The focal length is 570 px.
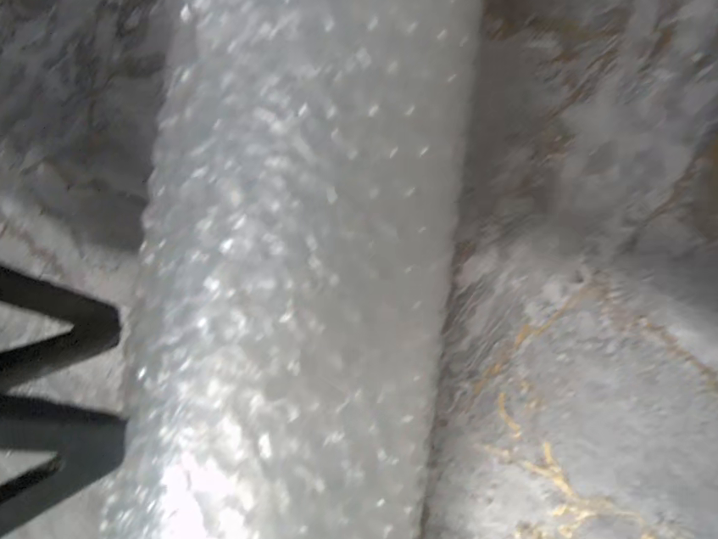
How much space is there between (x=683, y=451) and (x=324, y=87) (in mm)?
146

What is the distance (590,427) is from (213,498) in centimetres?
11.8

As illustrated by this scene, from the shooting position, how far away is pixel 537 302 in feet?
0.617

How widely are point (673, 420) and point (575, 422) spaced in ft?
0.094

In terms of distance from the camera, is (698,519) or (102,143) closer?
(698,519)

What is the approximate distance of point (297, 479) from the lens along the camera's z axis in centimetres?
14.6

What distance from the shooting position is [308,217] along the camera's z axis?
0.145 metres

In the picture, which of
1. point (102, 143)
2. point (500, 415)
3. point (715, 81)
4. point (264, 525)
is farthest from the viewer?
point (102, 143)

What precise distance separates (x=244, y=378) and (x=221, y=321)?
0.015 metres

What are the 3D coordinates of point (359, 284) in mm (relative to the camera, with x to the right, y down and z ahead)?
(0, 4, 150)

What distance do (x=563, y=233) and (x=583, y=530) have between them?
91 mm

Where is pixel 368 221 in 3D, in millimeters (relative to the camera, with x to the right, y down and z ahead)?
(3, -11, 149)

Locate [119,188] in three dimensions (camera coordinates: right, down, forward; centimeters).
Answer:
(-10.9, -3.5, 26.5)

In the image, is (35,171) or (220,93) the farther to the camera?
(35,171)

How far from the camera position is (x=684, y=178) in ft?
0.557

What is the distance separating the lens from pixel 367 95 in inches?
5.76

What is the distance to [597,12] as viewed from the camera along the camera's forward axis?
180mm

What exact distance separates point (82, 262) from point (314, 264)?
17.7 centimetres

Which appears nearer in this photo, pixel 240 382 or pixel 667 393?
pixel 240 382

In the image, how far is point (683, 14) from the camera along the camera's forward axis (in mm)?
170

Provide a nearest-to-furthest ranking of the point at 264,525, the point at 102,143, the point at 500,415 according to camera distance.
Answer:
the point at 264,525 → the point at 500,415 → the point at 102,143

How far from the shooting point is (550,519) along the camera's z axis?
18.7 centimetres

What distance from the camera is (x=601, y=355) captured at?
18.0 cm
